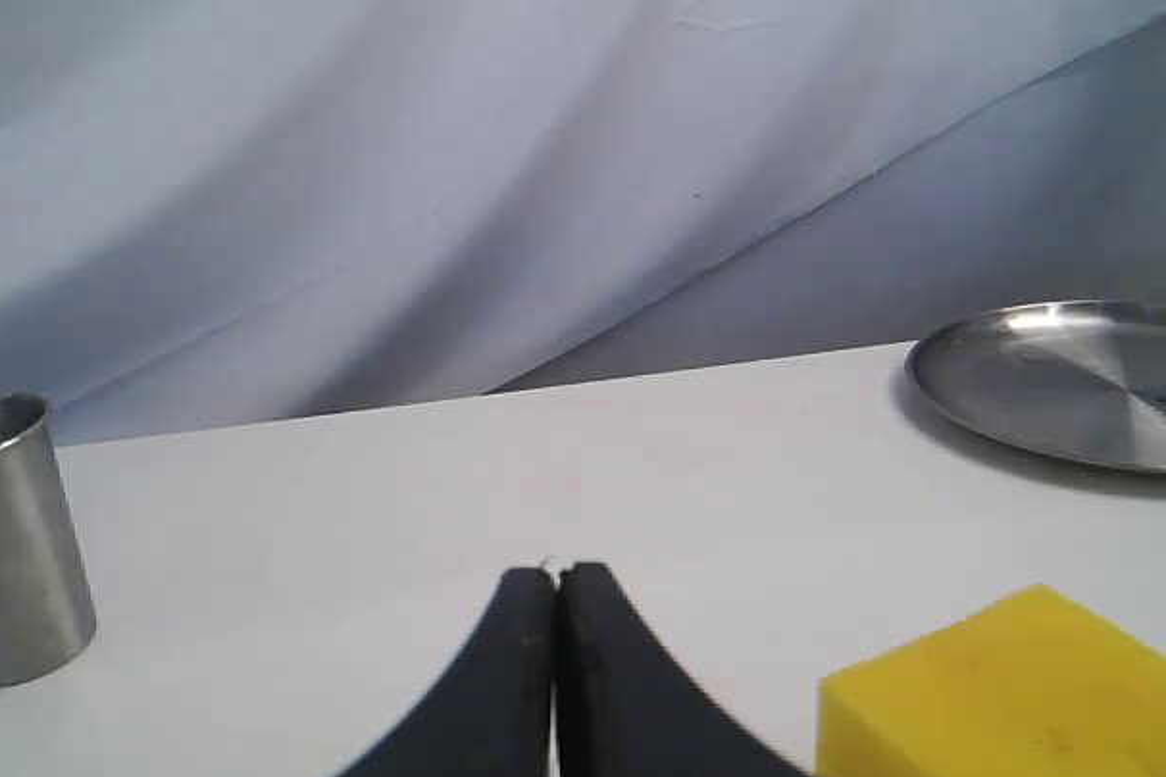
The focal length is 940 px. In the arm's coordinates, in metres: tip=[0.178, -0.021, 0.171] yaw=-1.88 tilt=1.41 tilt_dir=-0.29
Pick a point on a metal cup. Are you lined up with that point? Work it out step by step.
Metal cup: pixel (10, 537)
Where the gripper would land, going straight down: below the image
Offset right in the image ≈ -0.251 m
Offset up in the image ≈ 0.248 m
Image right, in the arm's axes = (cos(yaw), sin(yaw)) = (cos(-1.88), sin(-1.88)) = (-0.304, -0.953)
Image up, in the arm's axes = (-sin(yaw), cos(yaw)) = (0.953, -0.304)
Move = offset right × image right + offset up × image up = -0.251 × (-0.304, -0.953) + 0.248 × (0.953, -0.304) = (0.313, 0.164) m
New position = tip + move = (0.178, -0.021) + (0.313, 0.164) = (0.491, 0.143) m
Length of the move = √(0.313² + 0.164²) = 0.353 m
Lined up (within 0.02 m)? 0.353 ≥ 0.02, so no
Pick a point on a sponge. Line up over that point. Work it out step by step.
Sponge: pixel (1013, 739)
Where the gripper would land, going straight down: below the image
Offset right in the image ≈ 0.100 m
Offset up in the image ≈ 0.071 m
Image right, in the arm's axes = (cos(yaw), sin(yaw)) = (cos(-1.88), sin(-1.88)) = (-0.304, -0.953)
Image up, in the arm's axes = (-sin(yaw), cos(yaw)) = (0.953, -0.304)
Move = offset right × image right + offset up × image up = 0.100 × (-0.304, -0.953) + 0.071 × (0.953, -0.304) = (0.037, -0.117) m
New position = tip + move = (0.178, -0.021) + (0.037, -0.117) = (0.215, -0.138) m
Length of the move = √(0.037² + (-0.117)²) = 0.123 m
Lined up before moving (within 0.02 m)? 0.123 ≥ 0.02, so no
